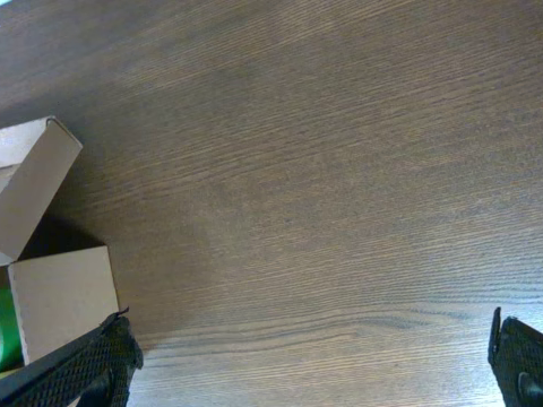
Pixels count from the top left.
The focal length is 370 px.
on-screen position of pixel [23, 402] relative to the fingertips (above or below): below
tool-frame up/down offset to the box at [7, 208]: 5.3 cm down
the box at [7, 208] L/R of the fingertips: left
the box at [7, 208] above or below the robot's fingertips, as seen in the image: above
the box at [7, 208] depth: 28.8 cm
